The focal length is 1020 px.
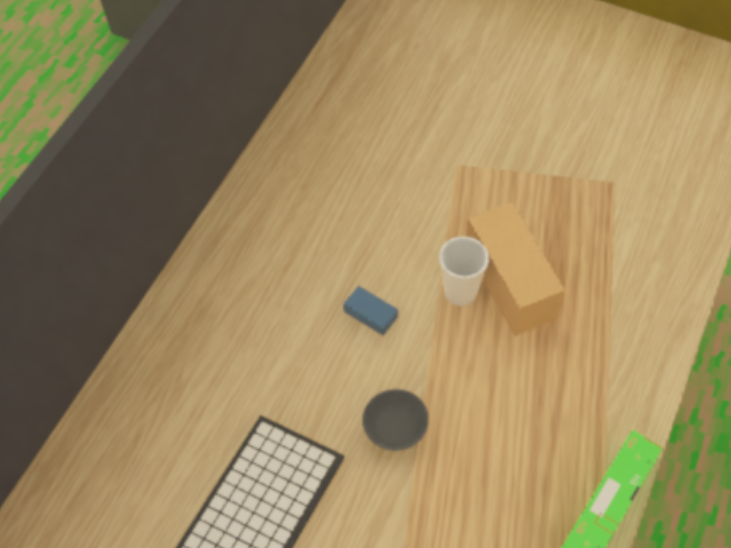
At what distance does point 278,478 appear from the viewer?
4.394 feet

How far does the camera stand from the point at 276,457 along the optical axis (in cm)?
135.5

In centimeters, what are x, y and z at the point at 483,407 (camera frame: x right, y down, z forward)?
(16.3, 18.5, 139.8)

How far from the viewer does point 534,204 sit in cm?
157.5

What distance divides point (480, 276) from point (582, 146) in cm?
36.0

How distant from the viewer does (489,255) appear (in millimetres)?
1431

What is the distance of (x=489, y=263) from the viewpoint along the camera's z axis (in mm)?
1444

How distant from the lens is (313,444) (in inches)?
53.75

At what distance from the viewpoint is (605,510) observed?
1.277 meters

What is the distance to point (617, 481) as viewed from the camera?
1.296m

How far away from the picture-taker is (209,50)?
1.421 m

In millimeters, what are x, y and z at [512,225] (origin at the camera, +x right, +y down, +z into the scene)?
(211, -71, 1456)

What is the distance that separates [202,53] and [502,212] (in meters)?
0.472

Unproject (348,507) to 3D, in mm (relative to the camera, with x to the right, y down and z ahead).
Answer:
(-22, 305, 1332)

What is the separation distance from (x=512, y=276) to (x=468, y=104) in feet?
1.300
